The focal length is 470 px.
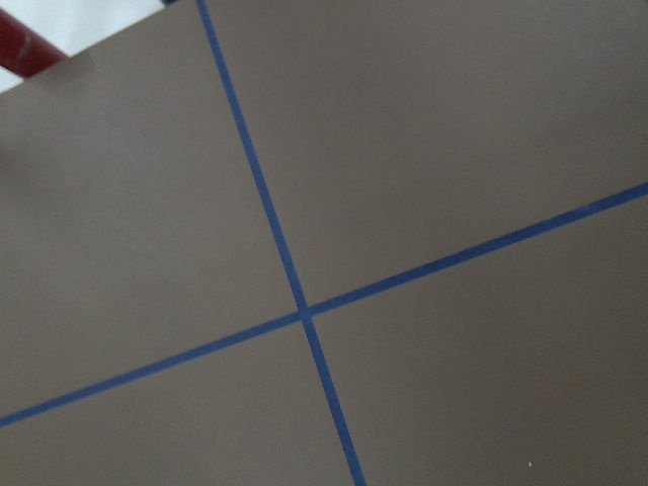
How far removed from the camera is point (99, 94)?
555 mm

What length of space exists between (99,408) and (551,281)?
0.456m

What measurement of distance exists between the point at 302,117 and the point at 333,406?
0.287m

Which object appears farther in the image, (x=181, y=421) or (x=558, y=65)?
(x=181, y=421)

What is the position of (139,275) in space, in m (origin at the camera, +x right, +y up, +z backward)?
(-0.197, -0.032, -0.502)

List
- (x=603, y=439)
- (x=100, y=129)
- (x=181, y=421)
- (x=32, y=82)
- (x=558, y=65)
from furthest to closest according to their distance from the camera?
(x=32, y=82), (x=100, y=129), (x=181, y=421), (x=558, y=65), (x=603, y=439)

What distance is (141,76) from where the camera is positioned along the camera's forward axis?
545 millimetres

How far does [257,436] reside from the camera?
443mm

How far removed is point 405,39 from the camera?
18.67 inches

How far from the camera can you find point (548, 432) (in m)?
0.384

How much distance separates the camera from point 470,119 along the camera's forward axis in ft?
1.458

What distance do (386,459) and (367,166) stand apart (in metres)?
0.270

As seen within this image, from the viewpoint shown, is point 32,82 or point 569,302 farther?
point 32,82

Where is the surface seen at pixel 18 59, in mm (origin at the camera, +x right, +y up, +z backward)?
(-380, 232, -582)

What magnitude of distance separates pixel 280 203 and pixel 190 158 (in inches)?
4.65

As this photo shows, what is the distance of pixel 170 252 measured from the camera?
1.631 ft

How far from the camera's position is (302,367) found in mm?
444

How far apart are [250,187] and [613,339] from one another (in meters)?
0.356

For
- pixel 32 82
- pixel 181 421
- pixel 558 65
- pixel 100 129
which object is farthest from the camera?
pixel 32 82

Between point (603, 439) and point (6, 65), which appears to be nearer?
point (603, 439)

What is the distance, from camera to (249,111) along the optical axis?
503 millimetres

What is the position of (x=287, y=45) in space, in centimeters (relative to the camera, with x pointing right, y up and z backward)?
(-4.0, 21.6, -50.6)

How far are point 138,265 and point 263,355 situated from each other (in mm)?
171
